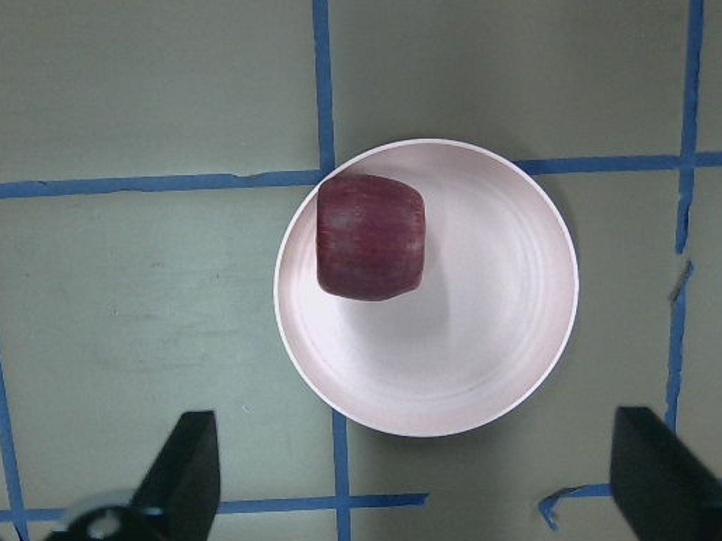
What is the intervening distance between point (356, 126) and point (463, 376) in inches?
7.30

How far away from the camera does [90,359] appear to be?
1.507ft

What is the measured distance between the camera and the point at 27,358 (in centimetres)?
45.9

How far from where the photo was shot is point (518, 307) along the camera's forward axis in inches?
17.64

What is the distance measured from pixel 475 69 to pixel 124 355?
307mm

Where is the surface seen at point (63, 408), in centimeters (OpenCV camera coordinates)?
(-21.1, 9.8, 46.7)

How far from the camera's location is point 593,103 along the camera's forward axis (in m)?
0.426

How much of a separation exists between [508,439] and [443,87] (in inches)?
9.87

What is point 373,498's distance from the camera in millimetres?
482

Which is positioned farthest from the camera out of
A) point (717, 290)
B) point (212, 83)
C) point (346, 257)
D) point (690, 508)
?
point (717, 290)

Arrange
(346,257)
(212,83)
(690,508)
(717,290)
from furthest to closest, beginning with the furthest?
(717,290) → (212,83) → (346,257) → (690,508)

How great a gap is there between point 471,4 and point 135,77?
0.220 metres

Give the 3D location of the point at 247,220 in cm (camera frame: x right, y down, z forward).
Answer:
(-7.6, -3.3, 44.0)

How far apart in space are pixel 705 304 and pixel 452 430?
197 millimetres

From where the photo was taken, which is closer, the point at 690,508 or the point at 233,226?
the point at 690,508

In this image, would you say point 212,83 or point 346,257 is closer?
point 346,257

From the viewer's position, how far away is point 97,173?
43.3 centimetres

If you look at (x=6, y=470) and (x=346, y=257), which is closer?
(x=346, y=257)

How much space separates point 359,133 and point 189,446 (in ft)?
1.081

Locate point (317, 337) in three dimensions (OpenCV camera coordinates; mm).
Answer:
(-29, 45, 446)

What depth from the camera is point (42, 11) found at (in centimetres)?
41.3

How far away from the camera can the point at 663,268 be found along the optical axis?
0.448m

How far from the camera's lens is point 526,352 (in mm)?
444
